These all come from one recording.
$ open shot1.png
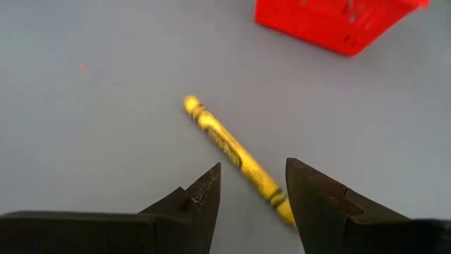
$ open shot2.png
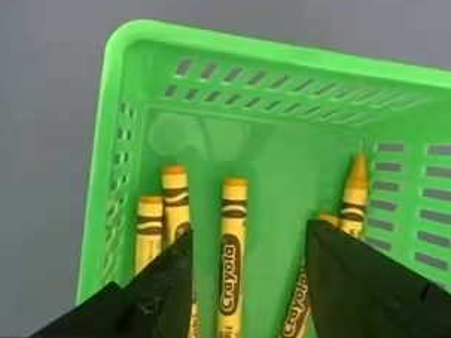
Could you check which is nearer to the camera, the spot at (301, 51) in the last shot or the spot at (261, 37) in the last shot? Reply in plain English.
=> Between the spot at (301, 51) in the last shot and the spot at (261, 37) in the last shot, the one more in the foreground is the spot at (301, 51) in the last shot.
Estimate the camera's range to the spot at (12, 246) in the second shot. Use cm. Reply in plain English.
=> The camera sees the spot at (12, 246) in the second shot at a depth of 16.6 centimeters.
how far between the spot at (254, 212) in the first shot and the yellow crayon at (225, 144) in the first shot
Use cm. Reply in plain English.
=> Going straight from the spot at (254, 212) in the first shot to the yellow crayon at (225, 144) in the first shot covers 3.6 centimeters.
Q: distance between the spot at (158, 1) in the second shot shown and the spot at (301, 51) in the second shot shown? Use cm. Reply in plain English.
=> A string stretched from the spot at (158, 1) in the second shot shown to the spot at (301, 51) in the second shot shown would measure 7.0 centimeters.
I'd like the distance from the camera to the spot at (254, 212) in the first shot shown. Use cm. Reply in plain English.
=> Seen from the camera, the spot at (254, 212) in the first shot shown lies at a depth of 10.9 centimeters.
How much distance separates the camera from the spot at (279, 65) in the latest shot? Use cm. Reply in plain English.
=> The photo places the spot at (279, 65) in the latest shot at a depth of 12.8 centimeters.
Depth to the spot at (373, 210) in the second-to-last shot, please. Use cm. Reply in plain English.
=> The camera's distance to the spot at (373, 210) in the second-to-last shot comes out to 6.0 centimeters.
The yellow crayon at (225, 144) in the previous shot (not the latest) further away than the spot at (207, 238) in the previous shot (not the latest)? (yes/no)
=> yes
